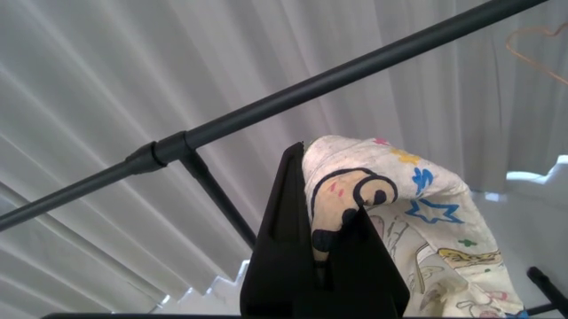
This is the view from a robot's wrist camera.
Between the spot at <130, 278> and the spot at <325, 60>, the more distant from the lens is the spot at <130, 278>.
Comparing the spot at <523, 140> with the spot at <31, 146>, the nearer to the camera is the spot at <31, 146>.
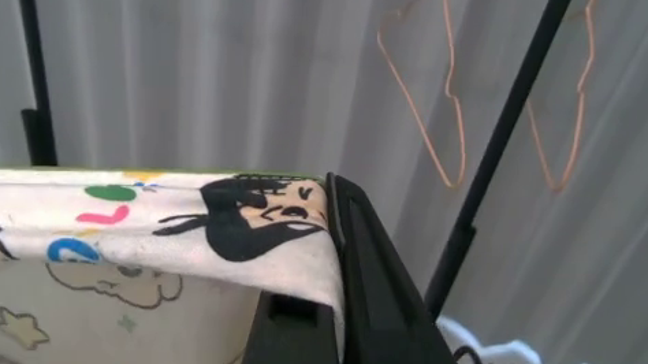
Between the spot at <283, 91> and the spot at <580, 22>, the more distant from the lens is the spot at <283, 91>.
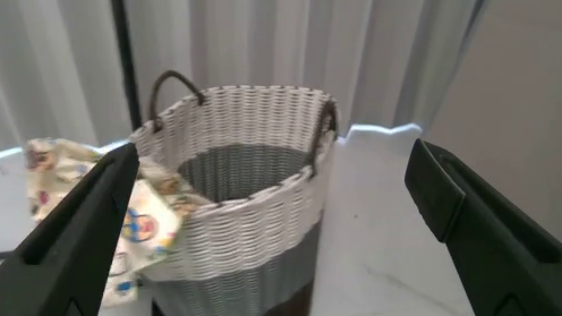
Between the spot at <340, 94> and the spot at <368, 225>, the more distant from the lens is the spot at <340, 94>.
